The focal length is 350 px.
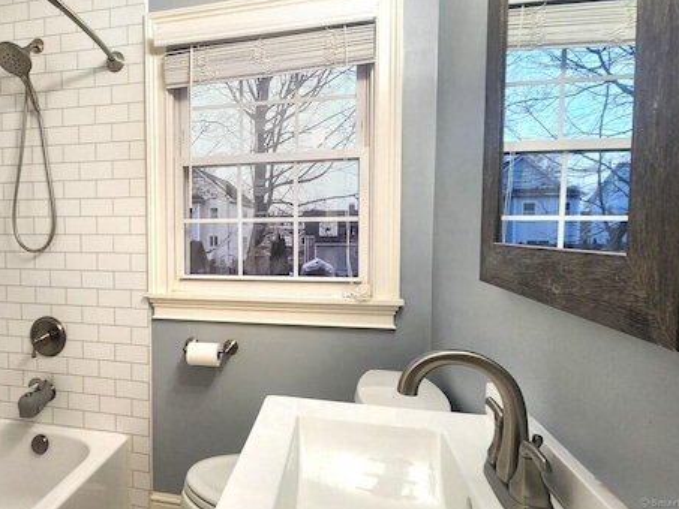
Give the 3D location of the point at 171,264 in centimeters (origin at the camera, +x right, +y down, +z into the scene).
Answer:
(-77, 4, 147)

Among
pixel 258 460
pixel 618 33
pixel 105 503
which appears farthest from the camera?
pixel 105 503

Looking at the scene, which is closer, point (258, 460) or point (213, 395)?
point (258, 460)

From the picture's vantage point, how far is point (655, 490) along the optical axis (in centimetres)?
48

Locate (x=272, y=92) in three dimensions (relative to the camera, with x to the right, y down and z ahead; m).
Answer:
(-0.31, -0.71, 1.47)

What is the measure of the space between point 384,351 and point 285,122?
1.05 meters

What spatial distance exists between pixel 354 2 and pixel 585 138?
3.79 ft

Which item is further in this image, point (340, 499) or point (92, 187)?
point (92, 187)

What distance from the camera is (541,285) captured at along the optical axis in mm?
635

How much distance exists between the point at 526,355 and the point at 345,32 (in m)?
1.27

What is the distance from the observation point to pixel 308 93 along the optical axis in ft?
4.82

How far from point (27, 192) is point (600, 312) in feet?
6.81

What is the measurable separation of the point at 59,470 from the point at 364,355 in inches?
60.0

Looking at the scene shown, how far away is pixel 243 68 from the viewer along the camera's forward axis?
1.36 meters

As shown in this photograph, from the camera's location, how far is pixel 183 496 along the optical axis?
115cm

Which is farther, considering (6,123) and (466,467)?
(6,123)

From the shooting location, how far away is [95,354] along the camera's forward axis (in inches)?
57.6

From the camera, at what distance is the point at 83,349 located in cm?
146

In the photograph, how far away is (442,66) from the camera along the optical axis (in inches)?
52.6

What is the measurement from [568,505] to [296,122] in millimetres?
1405

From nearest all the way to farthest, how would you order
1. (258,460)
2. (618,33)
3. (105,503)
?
(618,33) → (258,460) → (105,503)

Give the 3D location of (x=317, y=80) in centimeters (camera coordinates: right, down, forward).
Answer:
(-11, -74, 146)

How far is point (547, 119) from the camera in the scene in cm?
68
